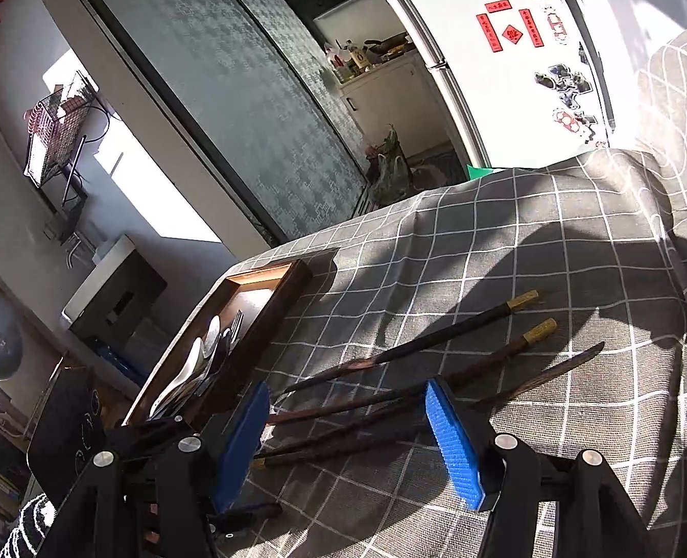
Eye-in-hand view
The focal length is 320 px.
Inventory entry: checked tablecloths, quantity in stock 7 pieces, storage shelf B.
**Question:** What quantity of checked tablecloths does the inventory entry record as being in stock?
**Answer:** 7 pieces

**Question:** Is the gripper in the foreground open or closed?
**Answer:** The gripper is open, with its two blue-padded fingers held apart.

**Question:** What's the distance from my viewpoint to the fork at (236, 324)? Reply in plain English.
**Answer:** The camera is separated from the fork at (236, 324) by 330 millimetres.

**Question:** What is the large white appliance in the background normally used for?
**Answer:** It is a refrigerator, which is normally used to keep food and drinks cold.

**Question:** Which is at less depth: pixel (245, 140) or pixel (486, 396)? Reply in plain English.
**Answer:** Of the two, pixel (245, 140) and pixel (486, 396), the one nearest the camera is pixel (486, 396).

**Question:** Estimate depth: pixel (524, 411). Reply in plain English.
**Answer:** Pixel (524, 411) appears at a camera distance of 132 millimetres.

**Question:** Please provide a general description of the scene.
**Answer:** The scene shows a sunlit domestic interior viewed at a tilt, with several dark, slender sticks and a wooden tray of utensils lying on a grey checked cloth. Behind the cloth are patterned sliding panels, a doorway leading to a kitchen-like area, and a white refrigerator bearing red decorations.

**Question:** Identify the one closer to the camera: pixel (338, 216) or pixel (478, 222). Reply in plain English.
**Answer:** Between pixel (338, 216) and pixel (478, 222), the lens is nearest to pixel (478, 222).

